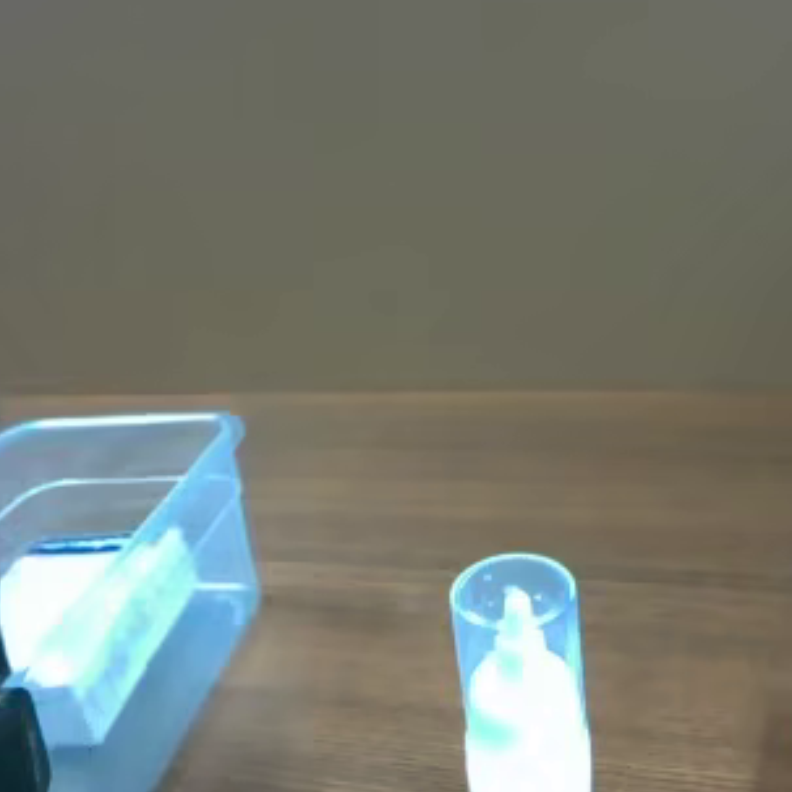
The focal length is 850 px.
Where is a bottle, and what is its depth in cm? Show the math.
Location: (521, 717)
Edges: (466, 731), (586, 721)
Size in pixels = √((586 − 466)² + (731 − 721)²) = 120 px
Actual size ≈ 2.9 cm
Distance from the camera = focal length × actual size ÷ size in pixels = 850 × 2.9 ÷ 120 = 20.5 cm
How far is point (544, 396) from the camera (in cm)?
61.4
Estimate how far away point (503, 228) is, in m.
0.58
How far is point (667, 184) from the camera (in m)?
0.54
